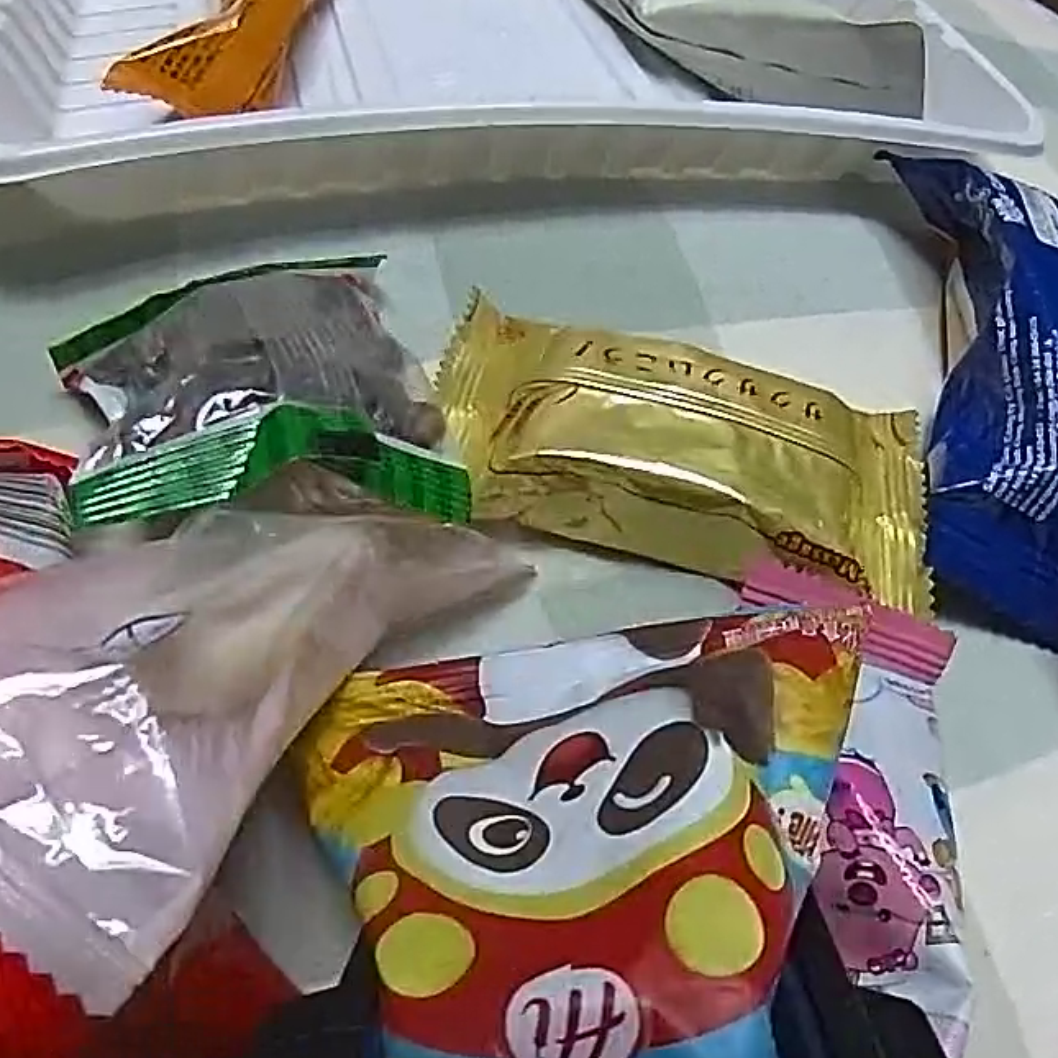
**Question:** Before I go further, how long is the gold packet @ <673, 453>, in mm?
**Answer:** 88 millimeters

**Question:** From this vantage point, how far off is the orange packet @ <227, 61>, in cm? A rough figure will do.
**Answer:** 19 centimeters

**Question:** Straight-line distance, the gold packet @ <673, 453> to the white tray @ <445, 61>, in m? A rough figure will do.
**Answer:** 0.16 meters

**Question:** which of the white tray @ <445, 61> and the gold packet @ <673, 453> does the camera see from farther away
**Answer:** The white tray

